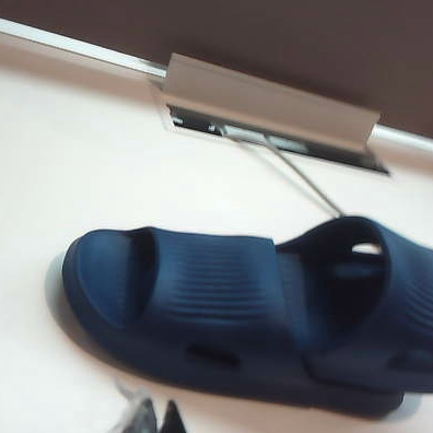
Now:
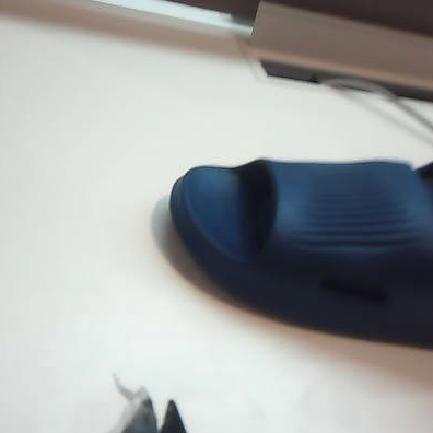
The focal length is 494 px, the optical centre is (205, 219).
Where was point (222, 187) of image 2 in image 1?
[114, 250]
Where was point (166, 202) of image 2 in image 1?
[60, 265]
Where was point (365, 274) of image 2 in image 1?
[224, 343]
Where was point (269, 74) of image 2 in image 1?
[176, 125]
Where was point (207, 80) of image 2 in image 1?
[116, 128]
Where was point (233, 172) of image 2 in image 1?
[126, 234]
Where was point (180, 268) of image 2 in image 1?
[67, 329]
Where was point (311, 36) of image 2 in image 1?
[218, 88]
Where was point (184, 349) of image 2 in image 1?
[61, 409]
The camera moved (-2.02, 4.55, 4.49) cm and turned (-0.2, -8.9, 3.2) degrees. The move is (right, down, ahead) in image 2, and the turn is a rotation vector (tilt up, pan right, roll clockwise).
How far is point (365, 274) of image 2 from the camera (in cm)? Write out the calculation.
In image 1: (224, 343)
Lens distortion: small
Without the rotation = (224, 343) rotated by (0.2, 8.9, -3.2) degrees = (309, 340)
Parallax in y = 340 - 274 = 66 px
Pixels from centre = 340 - 219 = 121 px
Depth = (focal length · move down - pixels from centre · move ahead) / parallax = (494 · 4.55 - 121 · 4.49) / 66 = (2247.7 - 543.29) / 66 = 1704.41 / 66 = 25.8 cm
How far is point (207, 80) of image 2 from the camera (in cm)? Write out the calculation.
In image 1: (116, 128)
Lens distortion: small
Without the rotation = (116, 128) rotated by (0.2, 8.9, -3.2) degrees = (189, 131)
Parallax in y = 131 - 80 = 51 px
Pixels from centre = 131 - 219 = -88 px
Depth = (focal length · move down - pixels from centre · move ahead) / parallax = (494 · 4.55 - (-88) · 4.49) / 51 = (2247.7 - (-395.12)) / 51 = 2642.82 / 51 = 51.8 cm
